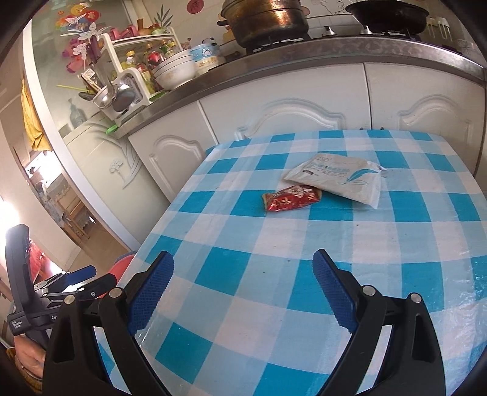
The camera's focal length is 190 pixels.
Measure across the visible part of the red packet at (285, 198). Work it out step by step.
Real span ≈ 7.9 cm
Opposite edges: (264, 204), (321, 190)
Span in pixels = √((321 - 264)² + (204 - 190)²) = 59 px
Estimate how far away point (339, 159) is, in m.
0.267
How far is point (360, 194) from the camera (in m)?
0.191
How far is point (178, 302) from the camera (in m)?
0.189
